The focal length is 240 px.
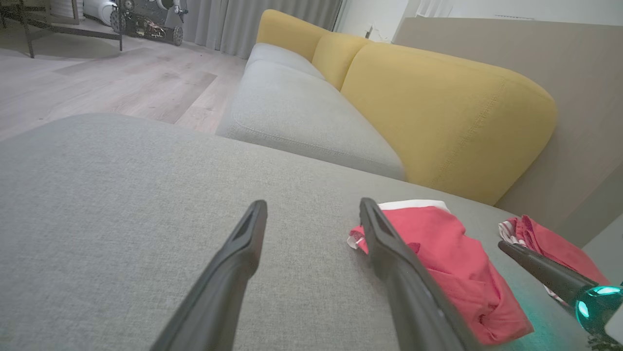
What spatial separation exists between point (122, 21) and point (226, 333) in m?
3.378

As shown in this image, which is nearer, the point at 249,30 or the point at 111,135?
the point at 111,135

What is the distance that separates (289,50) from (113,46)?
1.616 meters

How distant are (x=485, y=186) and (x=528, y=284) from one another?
0.471 m

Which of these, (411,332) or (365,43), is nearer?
(411,332)

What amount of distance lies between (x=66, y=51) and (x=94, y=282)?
7.296 ft

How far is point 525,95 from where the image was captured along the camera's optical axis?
0.580m

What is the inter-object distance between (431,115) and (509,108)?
201mm

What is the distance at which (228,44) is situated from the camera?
10.633ft

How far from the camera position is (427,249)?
24.6cm

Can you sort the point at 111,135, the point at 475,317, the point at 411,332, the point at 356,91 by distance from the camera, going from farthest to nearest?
the point at 356,91 > the point at 111,135 > the point at 475,317 > the point at 411,332

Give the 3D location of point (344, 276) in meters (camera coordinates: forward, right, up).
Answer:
(0.235, 0.033, -0.090)

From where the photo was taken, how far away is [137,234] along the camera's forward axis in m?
0.203

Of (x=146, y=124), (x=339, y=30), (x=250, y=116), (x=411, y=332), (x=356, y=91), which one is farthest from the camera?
(x=339, y=30)

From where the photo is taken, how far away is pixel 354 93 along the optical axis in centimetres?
135.1

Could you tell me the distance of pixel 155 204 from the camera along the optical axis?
0.774 ft

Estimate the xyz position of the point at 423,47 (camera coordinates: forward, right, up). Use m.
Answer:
(1.365, 0.658, 0.815)

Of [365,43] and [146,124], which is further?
[365,43]

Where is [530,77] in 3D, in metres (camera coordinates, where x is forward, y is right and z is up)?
(0.769, 0.745, 0.368)

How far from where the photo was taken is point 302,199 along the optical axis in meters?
0.318

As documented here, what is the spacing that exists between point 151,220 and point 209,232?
2.10 inches

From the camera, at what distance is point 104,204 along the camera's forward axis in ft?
0.715

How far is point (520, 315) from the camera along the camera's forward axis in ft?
0.697
